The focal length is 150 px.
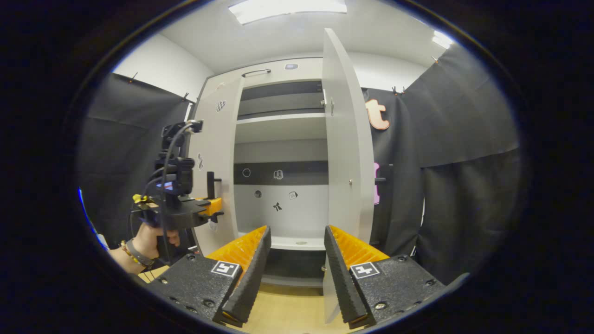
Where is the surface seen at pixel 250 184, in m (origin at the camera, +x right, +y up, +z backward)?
(-0.109, -0.037, -0.327)

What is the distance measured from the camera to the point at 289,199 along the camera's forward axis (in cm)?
31.8

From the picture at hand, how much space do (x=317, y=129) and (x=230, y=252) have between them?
0.23 m

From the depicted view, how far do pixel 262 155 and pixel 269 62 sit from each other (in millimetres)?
225

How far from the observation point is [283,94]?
22.7 cm

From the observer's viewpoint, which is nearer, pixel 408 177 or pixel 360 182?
pixel 360 182

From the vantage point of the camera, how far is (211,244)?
164 millimetres

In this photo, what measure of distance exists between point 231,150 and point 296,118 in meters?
0.10

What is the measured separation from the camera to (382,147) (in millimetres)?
397

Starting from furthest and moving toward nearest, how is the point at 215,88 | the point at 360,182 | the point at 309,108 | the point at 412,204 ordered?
1. the point at 412,204
2. the point at 309,108
3. the point at 215,88
4. the point at 360,182

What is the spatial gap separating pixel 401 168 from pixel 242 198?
1.530 feet

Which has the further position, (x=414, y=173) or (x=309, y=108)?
(x=414, y=173)

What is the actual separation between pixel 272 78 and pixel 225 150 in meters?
0.15

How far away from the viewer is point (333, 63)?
8.7 centimetres

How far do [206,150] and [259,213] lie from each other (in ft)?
0.71

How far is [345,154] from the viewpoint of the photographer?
9.3 centimetres

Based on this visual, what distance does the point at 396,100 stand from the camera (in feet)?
1.29

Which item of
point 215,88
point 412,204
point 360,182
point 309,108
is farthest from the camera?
point 412,204

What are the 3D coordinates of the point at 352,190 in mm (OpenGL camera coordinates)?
(30, -12, -76)

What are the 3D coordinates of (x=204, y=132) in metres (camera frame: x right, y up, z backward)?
(-0.129, 0.059, -0.170)

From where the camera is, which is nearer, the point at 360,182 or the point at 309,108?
the point at 360,182

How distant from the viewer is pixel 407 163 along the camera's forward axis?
381mm

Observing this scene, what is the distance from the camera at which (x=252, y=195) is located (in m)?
0.33
